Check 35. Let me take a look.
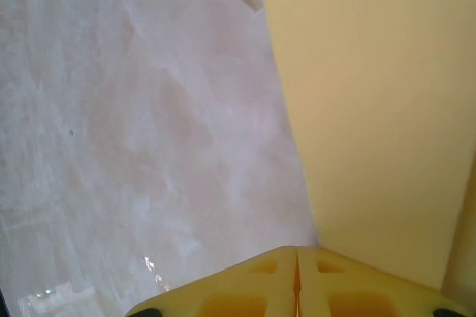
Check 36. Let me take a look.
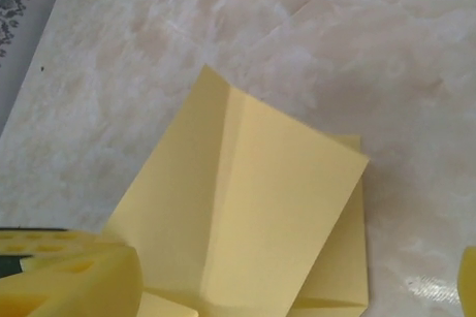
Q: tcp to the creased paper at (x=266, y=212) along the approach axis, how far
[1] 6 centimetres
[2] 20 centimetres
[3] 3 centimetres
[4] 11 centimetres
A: [1]
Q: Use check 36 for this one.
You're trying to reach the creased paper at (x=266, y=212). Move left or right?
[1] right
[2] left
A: [2]
